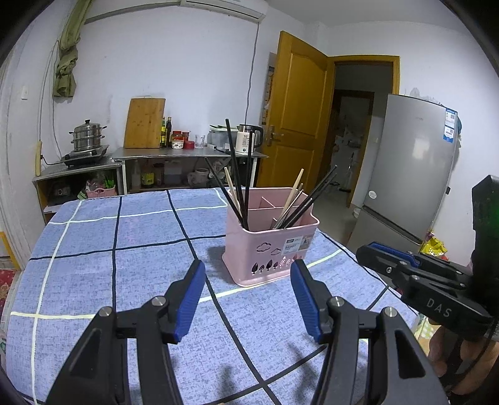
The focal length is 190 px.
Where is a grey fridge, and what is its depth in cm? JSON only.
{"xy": [408, 187], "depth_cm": 79.7}
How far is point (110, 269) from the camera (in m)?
0.277
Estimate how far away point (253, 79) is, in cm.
157.9
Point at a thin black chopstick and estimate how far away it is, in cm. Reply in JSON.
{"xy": [236, 212], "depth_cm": 27.9}
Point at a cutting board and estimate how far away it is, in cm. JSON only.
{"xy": [142, 131], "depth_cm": 131.0}
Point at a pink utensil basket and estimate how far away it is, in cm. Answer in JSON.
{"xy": [259, 255], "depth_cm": 29.6}
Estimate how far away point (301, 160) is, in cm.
187.8
